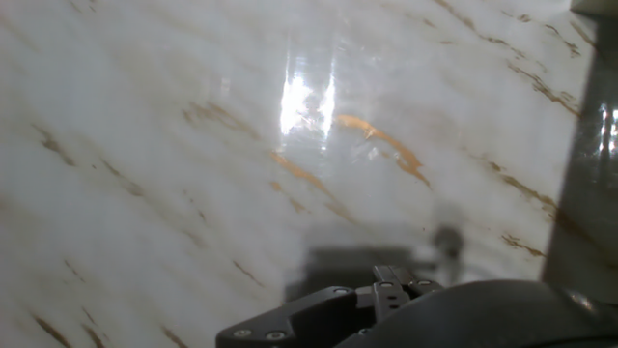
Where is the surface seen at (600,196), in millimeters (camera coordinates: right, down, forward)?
(270, 20, 415)

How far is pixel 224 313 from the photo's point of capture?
1.376 feet

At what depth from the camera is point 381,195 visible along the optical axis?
41.7 centimetres

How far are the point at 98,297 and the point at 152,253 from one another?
2.58 inches

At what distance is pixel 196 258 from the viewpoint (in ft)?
1.375

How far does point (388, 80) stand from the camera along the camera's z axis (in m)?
0.415

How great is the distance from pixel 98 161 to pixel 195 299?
0.161 meters

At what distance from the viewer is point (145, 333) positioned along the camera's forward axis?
42.0cm

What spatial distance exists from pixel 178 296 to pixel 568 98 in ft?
1.361

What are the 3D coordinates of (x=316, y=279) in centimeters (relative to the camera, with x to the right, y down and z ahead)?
(0.1, 10.0, 41.9)

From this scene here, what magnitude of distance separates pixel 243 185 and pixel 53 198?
7.17 inches

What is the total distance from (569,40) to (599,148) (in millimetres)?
106

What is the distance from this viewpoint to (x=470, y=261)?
418 mm

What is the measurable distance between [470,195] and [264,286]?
8.48 inches

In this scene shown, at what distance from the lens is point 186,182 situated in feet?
1.373

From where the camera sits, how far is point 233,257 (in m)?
0.419

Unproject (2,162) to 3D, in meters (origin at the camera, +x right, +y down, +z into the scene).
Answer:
(-0.300, -0.012, 0.419)

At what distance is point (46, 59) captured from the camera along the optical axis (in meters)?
0.417
